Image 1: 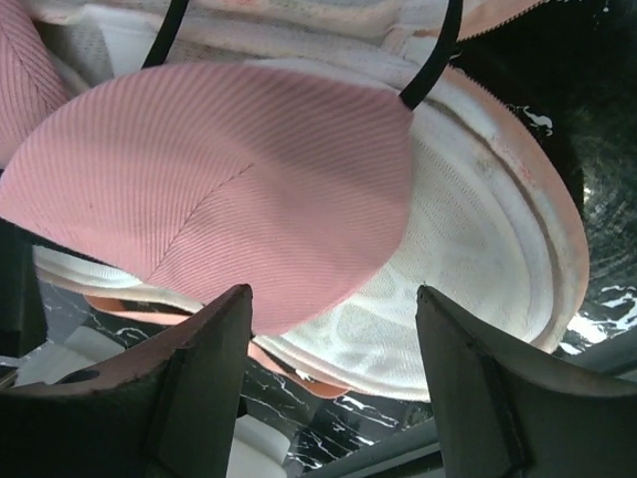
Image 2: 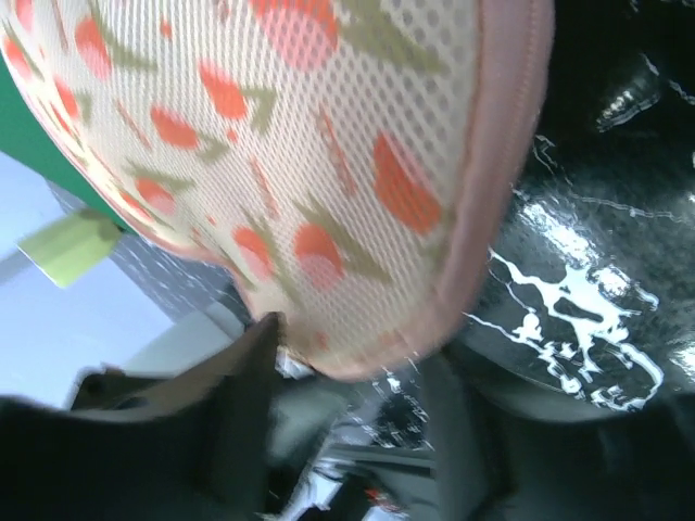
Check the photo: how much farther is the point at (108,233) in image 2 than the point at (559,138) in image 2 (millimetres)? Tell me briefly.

Roughly 487 millimeters farther from the camera.

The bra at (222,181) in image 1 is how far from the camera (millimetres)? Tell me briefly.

Maybe 138 millimeters.

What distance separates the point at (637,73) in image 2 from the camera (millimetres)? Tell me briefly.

Approximately 101 millimeters.

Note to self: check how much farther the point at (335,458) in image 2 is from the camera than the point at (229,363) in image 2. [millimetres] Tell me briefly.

That's about 599 millimeters.

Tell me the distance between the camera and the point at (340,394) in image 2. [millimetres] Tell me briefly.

I'd estimate 169 millimeters.

